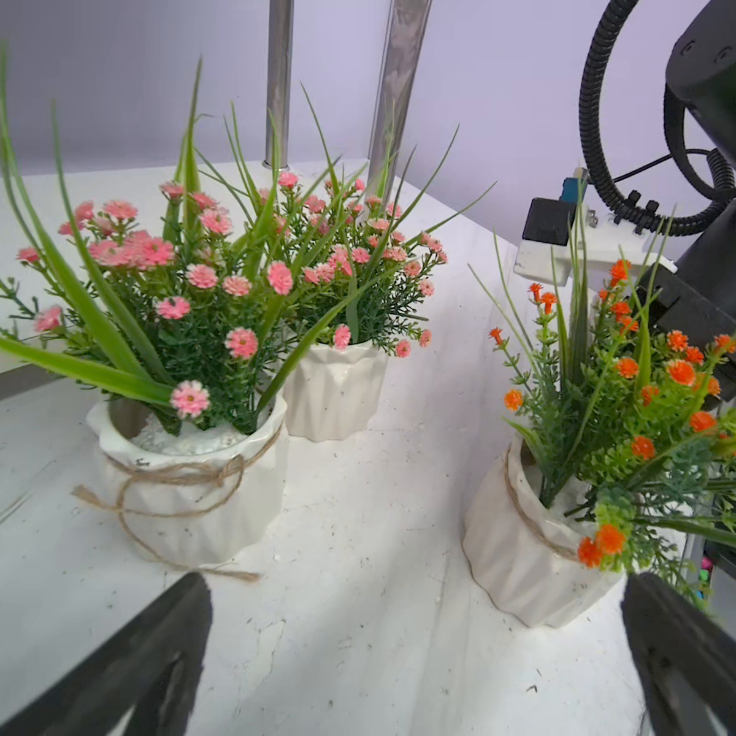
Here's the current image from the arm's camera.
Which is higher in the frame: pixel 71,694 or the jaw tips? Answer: the jaw tips
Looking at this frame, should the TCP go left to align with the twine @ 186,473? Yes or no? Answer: yes
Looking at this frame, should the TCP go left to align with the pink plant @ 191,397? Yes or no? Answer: yes
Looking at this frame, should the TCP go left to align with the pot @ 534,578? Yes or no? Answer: no
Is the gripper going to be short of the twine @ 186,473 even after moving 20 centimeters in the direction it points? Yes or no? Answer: no
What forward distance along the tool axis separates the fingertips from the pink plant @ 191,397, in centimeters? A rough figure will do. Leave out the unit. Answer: 5
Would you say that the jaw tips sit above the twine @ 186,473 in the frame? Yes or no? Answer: no
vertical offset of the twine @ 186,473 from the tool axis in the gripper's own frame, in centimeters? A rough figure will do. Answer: 4 down
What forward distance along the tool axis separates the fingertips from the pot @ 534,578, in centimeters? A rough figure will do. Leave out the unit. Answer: 9
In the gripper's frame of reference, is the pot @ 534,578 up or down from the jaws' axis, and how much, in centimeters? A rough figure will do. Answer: 12 down
